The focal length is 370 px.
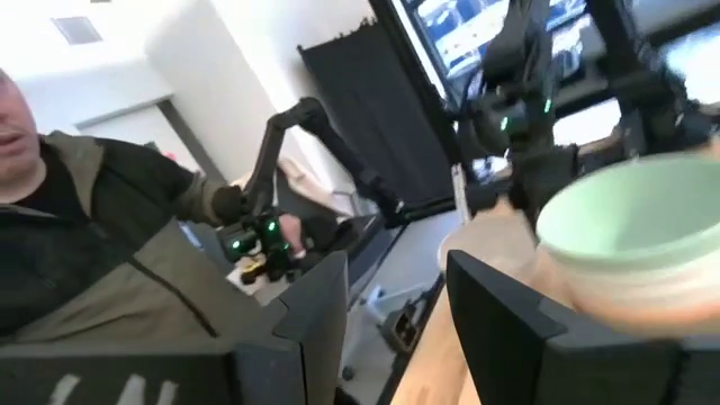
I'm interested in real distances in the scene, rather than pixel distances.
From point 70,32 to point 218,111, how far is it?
1149 mm

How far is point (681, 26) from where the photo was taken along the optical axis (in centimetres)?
85.7

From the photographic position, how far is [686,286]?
0.236m

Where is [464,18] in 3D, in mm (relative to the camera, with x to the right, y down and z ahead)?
(875, -1655, 3269)

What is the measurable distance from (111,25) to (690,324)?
3.812 metres

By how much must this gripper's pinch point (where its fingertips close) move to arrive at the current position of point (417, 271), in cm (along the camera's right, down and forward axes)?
(33.0, 43.5, 231.8)

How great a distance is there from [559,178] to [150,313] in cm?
65.7

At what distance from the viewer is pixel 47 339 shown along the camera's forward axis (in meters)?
0.520

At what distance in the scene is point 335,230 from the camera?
208.0 centimetres

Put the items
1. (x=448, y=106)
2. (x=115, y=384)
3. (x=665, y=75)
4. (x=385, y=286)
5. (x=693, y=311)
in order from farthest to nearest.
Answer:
(x=385, y=286)
(x=448, y=106)
(x=665, y=75)
(x=693, y=311)
(x=115, y=384)

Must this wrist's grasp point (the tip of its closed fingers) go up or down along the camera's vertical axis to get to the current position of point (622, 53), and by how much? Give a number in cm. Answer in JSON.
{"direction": "up", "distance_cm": 26.3}

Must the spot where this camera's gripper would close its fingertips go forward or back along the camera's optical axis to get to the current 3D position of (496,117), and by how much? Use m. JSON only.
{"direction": "forward", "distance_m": 0.295}

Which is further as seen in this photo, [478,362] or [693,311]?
[693,311]

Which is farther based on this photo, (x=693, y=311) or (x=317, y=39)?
(x=317, y=39)

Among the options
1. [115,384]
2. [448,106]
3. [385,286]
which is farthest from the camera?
[385,286]

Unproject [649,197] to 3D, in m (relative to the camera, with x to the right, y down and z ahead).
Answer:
(0.262, -0.005, 0.336)

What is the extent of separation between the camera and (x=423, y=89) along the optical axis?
0.772 meters

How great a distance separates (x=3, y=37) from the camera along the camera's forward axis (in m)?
2.407

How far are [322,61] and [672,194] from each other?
9.848 feet

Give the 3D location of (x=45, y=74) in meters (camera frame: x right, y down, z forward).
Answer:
(-2.230, -0.890, 2.520)

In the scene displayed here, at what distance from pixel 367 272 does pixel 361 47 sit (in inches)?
76.85

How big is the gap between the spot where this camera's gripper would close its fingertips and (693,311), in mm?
260

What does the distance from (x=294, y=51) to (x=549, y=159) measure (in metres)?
2.966

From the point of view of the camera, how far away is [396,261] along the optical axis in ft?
8.856

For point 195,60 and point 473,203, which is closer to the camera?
point 473,203

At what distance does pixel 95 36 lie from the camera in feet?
9.219

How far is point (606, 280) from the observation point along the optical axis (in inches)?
9.83
